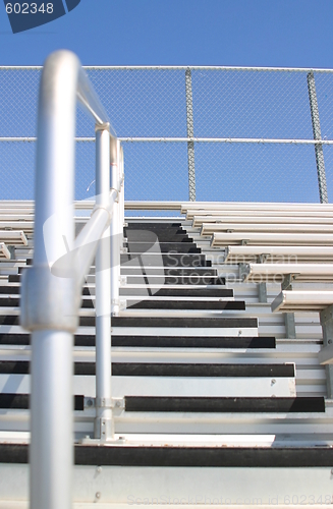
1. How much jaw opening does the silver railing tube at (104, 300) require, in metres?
The span of the silver railing tube at (104, 300) from edge to edge is 0.04 meters.
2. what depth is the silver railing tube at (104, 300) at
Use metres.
The distance between the lens and the silver railing tube at (104, 300) is 2.75 meters.
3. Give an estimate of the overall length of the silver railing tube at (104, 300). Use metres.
At full length, the silver railing tube at (104, 300) measures close to 1.01 meters.
